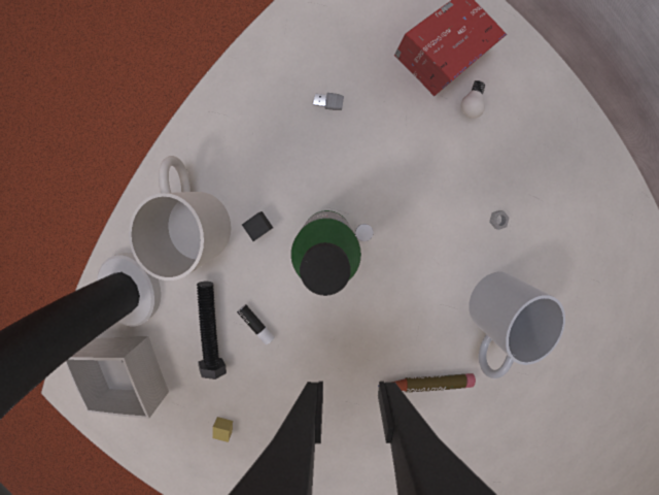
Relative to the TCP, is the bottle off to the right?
nope
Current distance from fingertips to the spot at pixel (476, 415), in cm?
35.1 cm
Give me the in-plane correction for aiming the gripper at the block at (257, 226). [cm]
left by 8.5 cm, up by 5.0 cm
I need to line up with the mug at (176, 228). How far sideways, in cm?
left by 18.5 cm
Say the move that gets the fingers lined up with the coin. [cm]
right by 2.2 cm, up by 4.0 cm
